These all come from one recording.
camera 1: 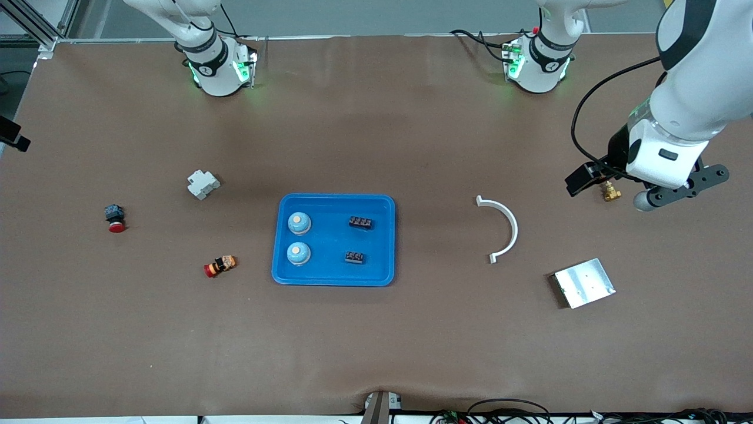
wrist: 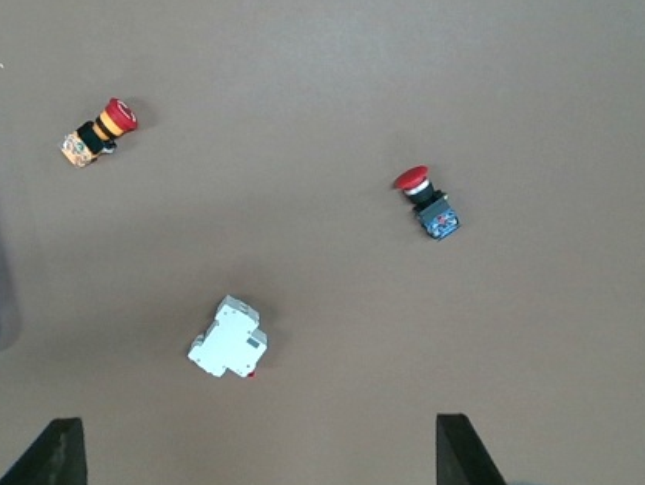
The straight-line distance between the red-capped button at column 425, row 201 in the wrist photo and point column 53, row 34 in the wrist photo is 431mm.
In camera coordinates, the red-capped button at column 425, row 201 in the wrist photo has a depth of 654mm.
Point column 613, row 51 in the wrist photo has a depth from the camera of 653mm.
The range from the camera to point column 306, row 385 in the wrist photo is 704mm.
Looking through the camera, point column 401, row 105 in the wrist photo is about 645mm away.
